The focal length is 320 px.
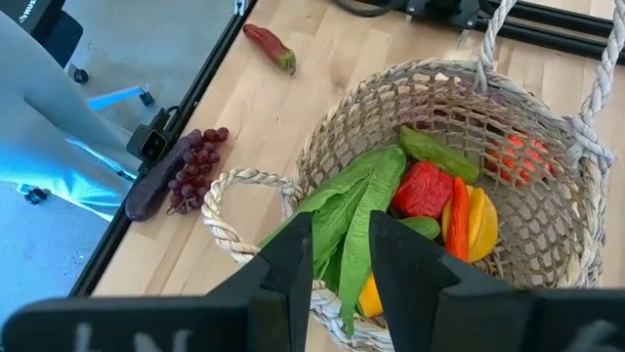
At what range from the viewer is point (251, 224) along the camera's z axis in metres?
0.463

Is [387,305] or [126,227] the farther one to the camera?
[126,227]

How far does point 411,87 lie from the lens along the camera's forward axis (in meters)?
0.354

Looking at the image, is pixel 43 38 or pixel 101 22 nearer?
pixel 43 38

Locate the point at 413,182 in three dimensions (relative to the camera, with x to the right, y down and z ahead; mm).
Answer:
(126, 8, 377)

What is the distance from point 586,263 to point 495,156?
22.4 centimetres

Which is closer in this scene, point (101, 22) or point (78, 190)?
point (78, 190)

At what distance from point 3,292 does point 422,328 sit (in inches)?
67.99

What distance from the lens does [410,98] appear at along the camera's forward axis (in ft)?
1.232

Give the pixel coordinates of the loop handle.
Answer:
(227,204)

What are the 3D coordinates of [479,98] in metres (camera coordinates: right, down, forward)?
(0.181, -0.082, 0.331)

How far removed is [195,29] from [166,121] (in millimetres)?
1404

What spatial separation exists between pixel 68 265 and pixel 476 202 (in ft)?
4.876

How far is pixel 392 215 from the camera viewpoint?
15.54 inches

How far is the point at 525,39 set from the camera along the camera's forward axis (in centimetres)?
54.9

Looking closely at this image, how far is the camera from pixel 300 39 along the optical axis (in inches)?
22.81

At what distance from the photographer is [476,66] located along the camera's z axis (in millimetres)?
292

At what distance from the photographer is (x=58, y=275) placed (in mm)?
1224
